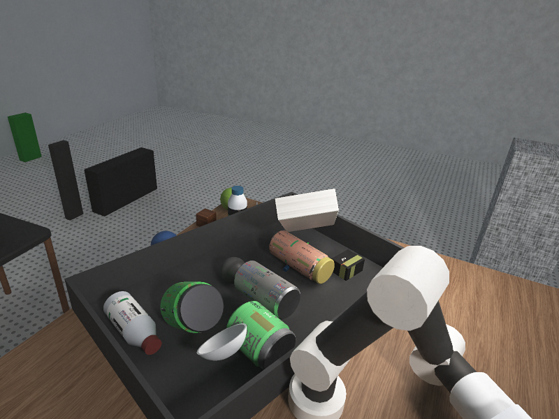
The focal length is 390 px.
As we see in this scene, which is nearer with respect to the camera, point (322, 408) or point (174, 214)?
point (322, 408)

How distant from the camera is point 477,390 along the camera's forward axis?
21.00 inches

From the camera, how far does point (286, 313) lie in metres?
0.711

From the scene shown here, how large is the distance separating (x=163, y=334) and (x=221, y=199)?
0.475m

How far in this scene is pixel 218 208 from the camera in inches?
45.11

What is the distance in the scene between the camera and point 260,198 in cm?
293.9

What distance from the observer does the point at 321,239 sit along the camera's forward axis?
1024 mm

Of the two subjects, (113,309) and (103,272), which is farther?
(103,272)

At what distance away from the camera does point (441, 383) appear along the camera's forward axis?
605 mm

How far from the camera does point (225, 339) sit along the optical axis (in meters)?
0.651

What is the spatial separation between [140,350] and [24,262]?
1.841 meters

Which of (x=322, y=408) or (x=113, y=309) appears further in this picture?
(x=113, y=309)

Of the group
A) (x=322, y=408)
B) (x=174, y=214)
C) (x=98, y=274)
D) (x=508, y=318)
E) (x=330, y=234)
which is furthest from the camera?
(x=174, y=214)

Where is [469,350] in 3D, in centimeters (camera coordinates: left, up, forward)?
(-35.1, -26.2, 72.7)

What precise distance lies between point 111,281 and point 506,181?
1.692 metres

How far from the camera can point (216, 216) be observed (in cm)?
110.6

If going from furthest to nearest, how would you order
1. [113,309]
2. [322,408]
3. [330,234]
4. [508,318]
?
[330,234], [508,318], [113,309], [322,408]

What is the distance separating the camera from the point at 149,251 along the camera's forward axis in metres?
0.826

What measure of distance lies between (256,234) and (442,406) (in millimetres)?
572

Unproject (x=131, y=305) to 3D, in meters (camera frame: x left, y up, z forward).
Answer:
(0.265, -0.171, 0.701)

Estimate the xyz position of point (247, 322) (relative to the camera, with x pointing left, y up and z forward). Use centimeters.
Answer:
(5.3, -18.7, 65.0)

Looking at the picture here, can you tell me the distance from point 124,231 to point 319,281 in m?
1.912

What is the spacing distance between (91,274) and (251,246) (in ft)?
1.211
